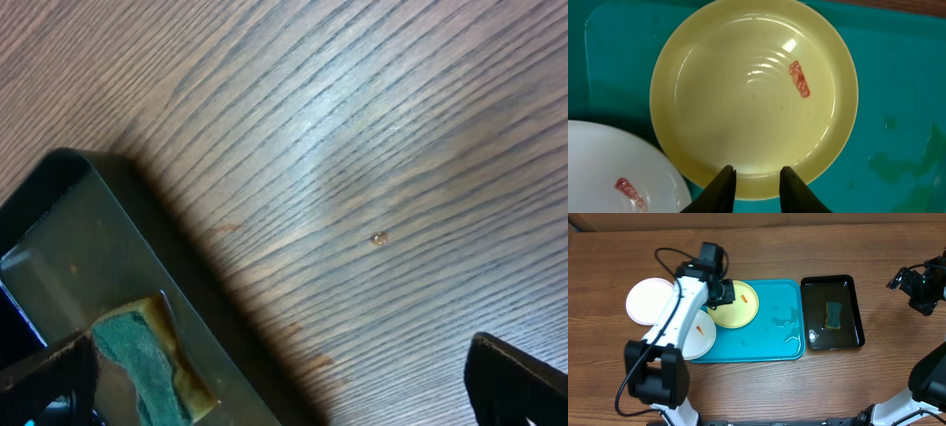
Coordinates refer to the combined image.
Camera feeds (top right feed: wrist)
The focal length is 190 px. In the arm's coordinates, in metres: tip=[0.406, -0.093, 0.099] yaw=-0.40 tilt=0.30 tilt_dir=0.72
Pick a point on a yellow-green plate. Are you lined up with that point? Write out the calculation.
Yellow-green plate: at (745, 106)
Going straight down, the gripper lands at: (743, 121)
Error right in the image: about 0.001 m
Error up in the image: about 0.015 m
Image right, in the arm's axes = (cos(yaw), sin(yaw)) = (cos(-0.40), sin(-0.40)) = (0.921, -0.389)
Image up, in the arm's axes = (-sin(yaw), cos(yaw)) = (0.389, 0.921)
Move = error right * image right + error up * image up = 0.001 * (0.921, -0.389) + 0.015 * (0.389, 0.921) = (0.007, 0.013) m
Target = tip + move = (0.406, -0.093) + (0.007, 0.013) = (0.413, -0.080) m
Distance to move = sqrt(0.007^2 + 0.013^2) = 0.015 m
Lined up (within 0.02 m)? 0.015 < 0.02, so yes
